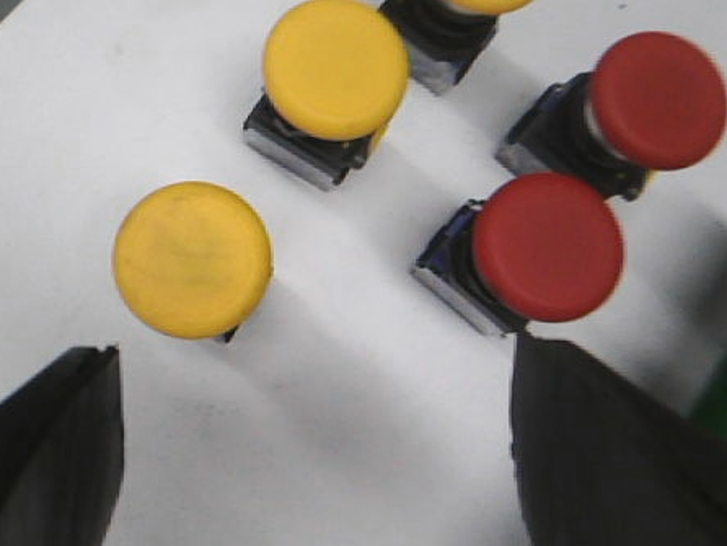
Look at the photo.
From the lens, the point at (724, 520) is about 7.6 cm away.
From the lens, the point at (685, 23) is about 30.1 cm away.
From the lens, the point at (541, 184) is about 20.6 cm away.
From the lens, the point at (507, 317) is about 24.4 cm away.
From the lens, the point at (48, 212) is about 25.5 cm away.
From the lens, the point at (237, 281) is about 19.0 cm away.
